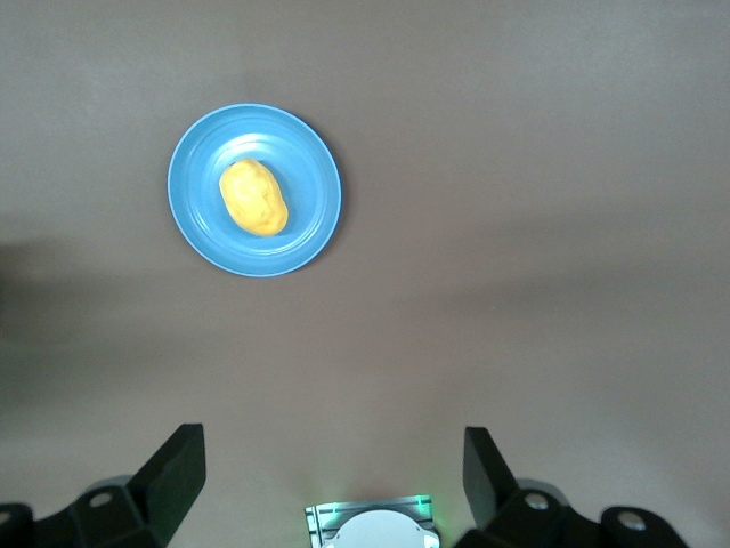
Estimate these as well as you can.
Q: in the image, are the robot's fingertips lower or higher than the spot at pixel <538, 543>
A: The robot's fingertips are higher in the image.
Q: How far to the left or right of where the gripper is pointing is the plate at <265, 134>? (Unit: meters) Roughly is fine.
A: 0.10 m left.
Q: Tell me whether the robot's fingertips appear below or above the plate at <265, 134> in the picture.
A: In the picture, the robot's fingertips are below the plate at <265, 134>.
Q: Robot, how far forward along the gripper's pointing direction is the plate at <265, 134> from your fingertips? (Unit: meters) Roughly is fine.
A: About 0.36 m, forward only.
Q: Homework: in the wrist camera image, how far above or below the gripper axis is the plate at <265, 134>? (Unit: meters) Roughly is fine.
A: You need 0.18 m up.
